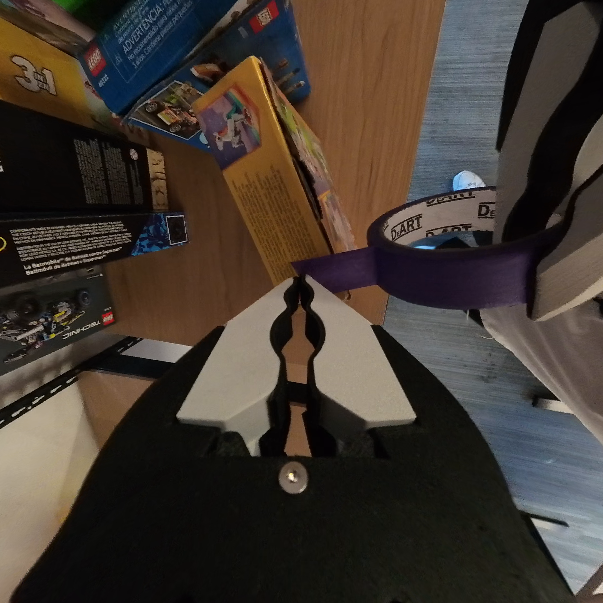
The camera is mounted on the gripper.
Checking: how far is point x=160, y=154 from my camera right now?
about 34 centimeters
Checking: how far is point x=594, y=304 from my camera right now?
about 31 centimeters
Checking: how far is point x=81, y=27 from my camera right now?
about 19 centimeters
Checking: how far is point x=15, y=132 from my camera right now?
about 19 centimeters
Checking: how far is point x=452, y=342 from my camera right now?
about 156 centimeters
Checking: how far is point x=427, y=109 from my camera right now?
about 120 centimeters
